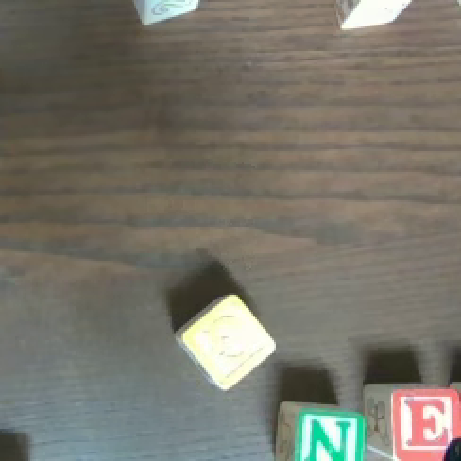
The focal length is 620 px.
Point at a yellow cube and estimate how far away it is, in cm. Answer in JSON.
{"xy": [225, 341], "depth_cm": 26.1}
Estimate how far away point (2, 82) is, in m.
0.301
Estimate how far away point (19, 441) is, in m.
0.282
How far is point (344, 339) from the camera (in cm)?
29.4
